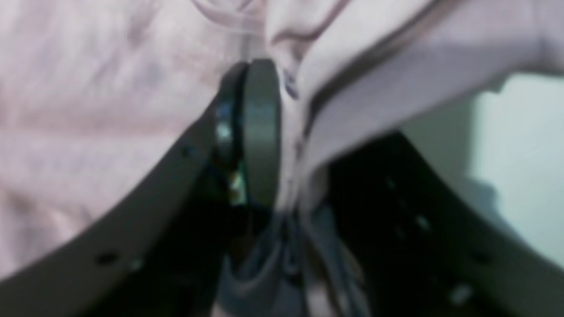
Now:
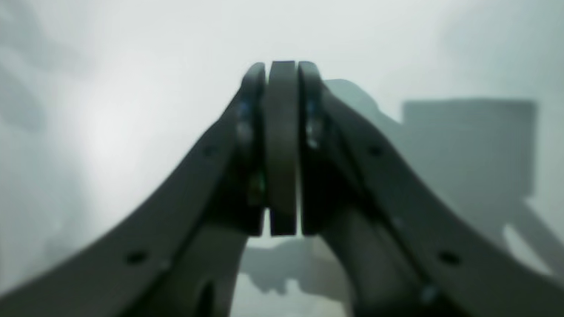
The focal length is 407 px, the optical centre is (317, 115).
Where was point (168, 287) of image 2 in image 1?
on the gripper
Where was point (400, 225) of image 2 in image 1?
on the gripper
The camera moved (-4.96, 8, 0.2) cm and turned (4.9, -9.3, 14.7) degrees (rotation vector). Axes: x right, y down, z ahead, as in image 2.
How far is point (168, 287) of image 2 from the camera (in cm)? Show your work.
Match in image 1: it moves with the camera, so can't triangulate
Estimated depth ≈ 5.7 cm
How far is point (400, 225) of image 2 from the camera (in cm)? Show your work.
Match in image 1: it moves with the camera, so can't triangulate
Estimated depth ≈ 6.5 cm
